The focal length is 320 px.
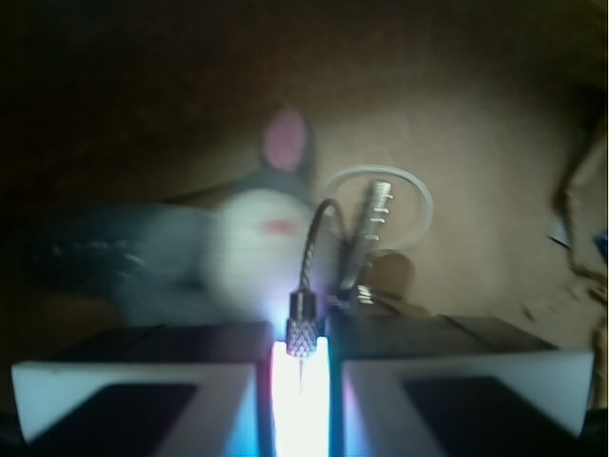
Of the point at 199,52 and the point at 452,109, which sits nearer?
the point at 199,52

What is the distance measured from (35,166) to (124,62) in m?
0.040

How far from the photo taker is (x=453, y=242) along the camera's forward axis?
101mm

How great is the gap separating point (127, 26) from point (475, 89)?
105 millimetres

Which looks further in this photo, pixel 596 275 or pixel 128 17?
pixel 596 275

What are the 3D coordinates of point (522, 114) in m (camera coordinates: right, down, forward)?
(0.082, -0.042, 0.104)

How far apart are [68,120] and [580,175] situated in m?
0.149

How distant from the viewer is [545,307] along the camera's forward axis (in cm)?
9.9

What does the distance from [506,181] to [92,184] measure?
0.134 m

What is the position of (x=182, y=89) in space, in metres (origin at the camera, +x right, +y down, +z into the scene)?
(-0.030, -0.039, 0.085)

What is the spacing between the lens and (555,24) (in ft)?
0.298

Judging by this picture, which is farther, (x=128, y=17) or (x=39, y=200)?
(x=39, y=200)

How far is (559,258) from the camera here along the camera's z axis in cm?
10.0

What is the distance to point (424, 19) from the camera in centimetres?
8.7

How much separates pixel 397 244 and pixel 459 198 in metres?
0.026

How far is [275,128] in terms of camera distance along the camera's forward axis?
0.099 m

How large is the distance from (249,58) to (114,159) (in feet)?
0.162

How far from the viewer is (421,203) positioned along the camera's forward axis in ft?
0.334

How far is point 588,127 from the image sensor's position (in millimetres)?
104

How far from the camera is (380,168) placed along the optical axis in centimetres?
10.2

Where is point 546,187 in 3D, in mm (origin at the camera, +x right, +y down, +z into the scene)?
(89, -16, 102)
